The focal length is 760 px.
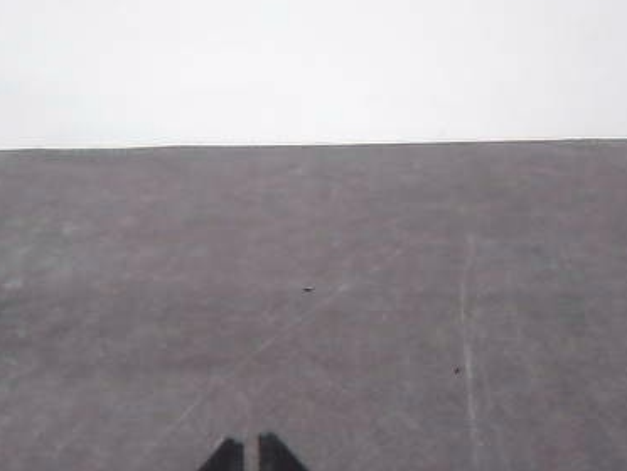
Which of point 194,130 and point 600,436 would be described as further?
point 194,130

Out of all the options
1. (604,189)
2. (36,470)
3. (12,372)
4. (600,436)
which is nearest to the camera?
(36,470)

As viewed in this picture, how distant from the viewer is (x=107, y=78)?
69.7 cm

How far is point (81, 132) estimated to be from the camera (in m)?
0.717

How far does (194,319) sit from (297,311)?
0.198 ft

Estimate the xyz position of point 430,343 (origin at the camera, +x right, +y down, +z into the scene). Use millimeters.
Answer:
(63, 58, 416)

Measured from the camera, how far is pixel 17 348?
1.315 feet

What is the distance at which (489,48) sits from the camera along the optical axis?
70.4 centimetres

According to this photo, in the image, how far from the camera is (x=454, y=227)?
1.836 ft

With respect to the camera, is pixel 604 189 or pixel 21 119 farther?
pixel 21 119

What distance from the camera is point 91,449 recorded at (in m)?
0.328

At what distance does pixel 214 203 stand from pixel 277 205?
49 millimetres

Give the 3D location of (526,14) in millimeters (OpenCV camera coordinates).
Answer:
(183, -190, 693)

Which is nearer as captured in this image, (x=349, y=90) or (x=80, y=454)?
(x=80, y=454)

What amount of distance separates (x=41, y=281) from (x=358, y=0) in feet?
1.228

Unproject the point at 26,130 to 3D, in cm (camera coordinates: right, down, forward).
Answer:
(-27.3, -10.0, 71.3)

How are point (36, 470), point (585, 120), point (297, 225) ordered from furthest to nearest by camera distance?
point (585, 120) > point (297, 225) > point (36, 470)

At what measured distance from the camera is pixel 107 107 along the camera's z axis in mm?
708

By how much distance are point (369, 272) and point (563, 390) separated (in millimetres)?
151

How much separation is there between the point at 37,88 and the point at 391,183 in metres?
0.337

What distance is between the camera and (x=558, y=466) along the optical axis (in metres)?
0.329

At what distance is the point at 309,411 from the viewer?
35.9 centimetres

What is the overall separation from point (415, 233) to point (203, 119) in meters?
0.266
